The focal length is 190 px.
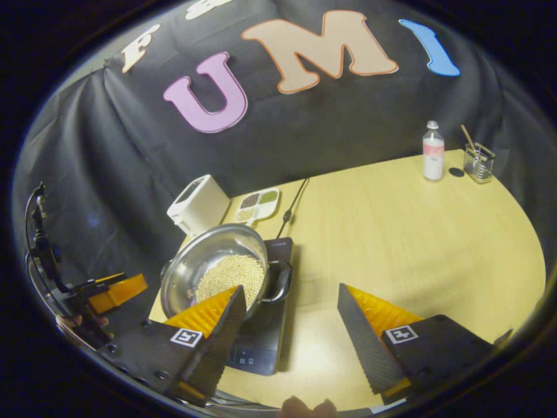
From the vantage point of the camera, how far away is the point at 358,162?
1.974 feet

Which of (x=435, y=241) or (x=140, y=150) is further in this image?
(x=140, y=150)

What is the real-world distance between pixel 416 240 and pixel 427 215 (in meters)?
0.092

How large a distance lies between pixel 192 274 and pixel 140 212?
1.689 feet

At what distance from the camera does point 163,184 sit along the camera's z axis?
0.754 metres

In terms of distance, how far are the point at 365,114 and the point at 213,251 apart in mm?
606

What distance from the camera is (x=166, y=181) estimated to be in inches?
29.09

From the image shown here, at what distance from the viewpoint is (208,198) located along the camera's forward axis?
632 millimetres

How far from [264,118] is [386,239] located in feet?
1.701

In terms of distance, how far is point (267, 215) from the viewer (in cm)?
57.4

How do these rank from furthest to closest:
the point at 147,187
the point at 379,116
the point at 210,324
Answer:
the point at 147,187 > the point at 379,116 > the point at 210,324

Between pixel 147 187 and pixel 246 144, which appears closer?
pixel 246 144

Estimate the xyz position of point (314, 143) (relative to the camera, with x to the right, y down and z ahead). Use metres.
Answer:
(0.115, -0.245, 0.572)

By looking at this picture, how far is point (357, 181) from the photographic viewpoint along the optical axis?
1.854 ft

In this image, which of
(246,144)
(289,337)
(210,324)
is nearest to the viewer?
(210,324)

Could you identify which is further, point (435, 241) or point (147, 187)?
point (147, 187)

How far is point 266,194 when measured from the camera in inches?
26.56

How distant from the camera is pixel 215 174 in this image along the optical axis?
0.696 m

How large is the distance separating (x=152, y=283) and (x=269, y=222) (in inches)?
26.58

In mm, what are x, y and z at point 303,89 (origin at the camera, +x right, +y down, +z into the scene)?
(65, -393, 429)

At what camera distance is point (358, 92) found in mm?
403

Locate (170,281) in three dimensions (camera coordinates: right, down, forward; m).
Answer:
(-0.243, 0.180, 0.334)

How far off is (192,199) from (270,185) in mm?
304
